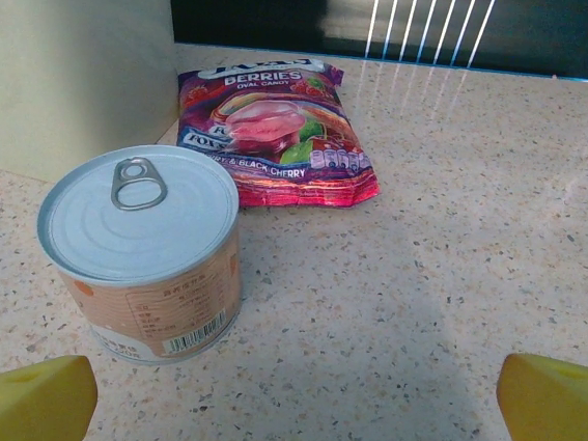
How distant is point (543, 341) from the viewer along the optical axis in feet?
0.647

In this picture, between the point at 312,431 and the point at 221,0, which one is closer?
the point at 312,431

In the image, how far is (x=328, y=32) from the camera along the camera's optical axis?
42.7 cm

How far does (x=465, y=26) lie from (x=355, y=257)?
323 millimetres

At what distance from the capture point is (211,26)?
42.6 cm

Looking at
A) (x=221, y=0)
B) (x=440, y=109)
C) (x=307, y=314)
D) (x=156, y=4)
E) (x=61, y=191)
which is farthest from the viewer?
(x=221, y=0)

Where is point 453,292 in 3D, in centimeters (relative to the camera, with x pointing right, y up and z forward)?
(8.5, -3.8, 21.5)

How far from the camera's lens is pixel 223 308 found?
17.4 cm

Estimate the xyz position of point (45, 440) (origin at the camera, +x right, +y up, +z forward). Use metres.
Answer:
(-0.048, -0.042, 0.076)

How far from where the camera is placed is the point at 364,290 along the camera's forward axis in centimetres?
21.2

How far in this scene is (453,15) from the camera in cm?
40.9

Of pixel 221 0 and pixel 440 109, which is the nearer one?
pixel 440 109

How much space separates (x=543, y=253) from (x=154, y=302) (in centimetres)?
22.0

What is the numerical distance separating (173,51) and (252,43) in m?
0.179

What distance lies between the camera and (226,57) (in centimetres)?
39.2

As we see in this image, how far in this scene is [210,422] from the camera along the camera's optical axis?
6.30 inches

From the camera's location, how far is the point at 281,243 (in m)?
0.230

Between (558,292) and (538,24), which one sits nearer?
(558,292)

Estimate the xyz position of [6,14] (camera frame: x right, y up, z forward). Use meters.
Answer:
(-0.125, 0.090, 0.175)

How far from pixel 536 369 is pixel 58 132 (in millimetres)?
238

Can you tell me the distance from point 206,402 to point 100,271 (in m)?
0.072

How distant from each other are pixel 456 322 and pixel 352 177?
0.098 m

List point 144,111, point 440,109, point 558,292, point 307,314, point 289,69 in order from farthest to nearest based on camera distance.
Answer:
point 440,109, point 289,69, point 144,111, point 558,292, point 307,314
